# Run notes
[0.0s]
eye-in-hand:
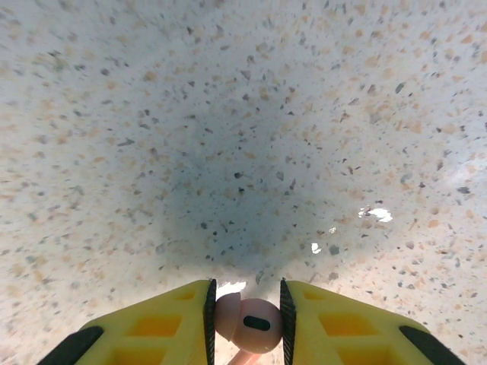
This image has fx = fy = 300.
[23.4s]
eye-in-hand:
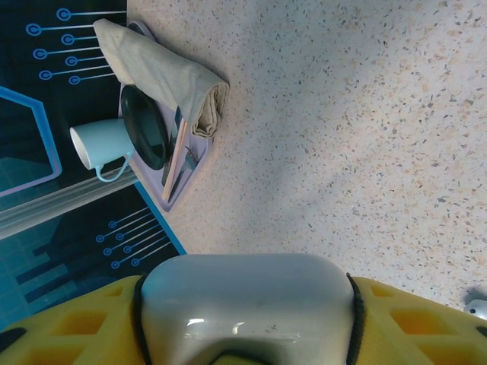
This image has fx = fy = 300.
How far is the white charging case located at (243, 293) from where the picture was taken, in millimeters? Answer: Its depth is about 72mm.
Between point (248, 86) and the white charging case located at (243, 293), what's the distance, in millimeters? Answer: Just about 268mm.
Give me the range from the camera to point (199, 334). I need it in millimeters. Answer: The camera is 70mm from point (199, 334).
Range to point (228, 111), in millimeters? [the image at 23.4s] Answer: Somewhere near 349mm.
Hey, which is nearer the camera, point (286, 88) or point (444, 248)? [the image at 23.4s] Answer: Looks like point (444, 248).
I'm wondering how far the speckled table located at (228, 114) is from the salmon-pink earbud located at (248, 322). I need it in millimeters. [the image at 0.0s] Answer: They're about 63mm apart.
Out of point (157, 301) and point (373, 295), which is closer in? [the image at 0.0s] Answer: Point (157, 301) is in front.
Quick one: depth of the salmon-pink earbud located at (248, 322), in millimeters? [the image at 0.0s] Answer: Close to 85mm.
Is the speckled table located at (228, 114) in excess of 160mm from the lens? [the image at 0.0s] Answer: no
